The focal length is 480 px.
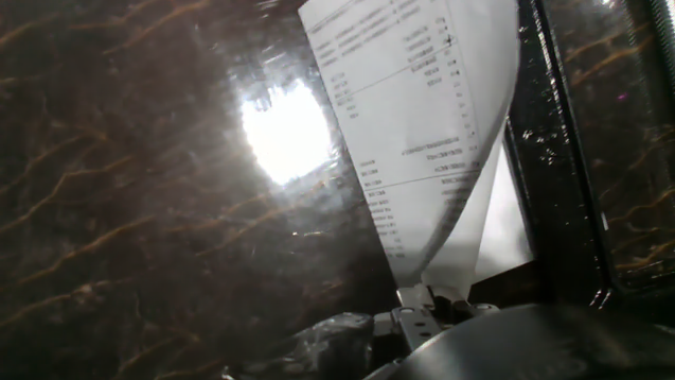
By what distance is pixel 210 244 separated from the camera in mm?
325

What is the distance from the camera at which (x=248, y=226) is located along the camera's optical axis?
1.068ft

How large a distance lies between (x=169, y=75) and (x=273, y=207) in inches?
4.42

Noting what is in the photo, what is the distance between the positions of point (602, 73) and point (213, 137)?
0.269m

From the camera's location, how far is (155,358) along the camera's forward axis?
32.4 cm

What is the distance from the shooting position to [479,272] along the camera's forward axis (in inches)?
12.87

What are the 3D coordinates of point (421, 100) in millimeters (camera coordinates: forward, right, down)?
(280, 49, -52)

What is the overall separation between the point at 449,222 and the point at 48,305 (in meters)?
0.268

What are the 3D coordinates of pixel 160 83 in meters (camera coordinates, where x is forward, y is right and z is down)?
(0.325, -0.118, -0.071)

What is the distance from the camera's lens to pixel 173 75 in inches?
12.79

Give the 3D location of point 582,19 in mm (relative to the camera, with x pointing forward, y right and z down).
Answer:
(328, 168, -116)

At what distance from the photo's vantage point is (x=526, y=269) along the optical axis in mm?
326

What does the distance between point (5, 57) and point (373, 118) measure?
0.814 feet

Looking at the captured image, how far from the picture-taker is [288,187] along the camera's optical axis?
1.069 ft

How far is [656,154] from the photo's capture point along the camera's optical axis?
1.086 ft

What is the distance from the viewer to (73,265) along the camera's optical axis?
323 mm

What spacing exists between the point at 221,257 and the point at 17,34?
20.1 centimetres

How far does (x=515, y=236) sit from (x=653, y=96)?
5.40 inches
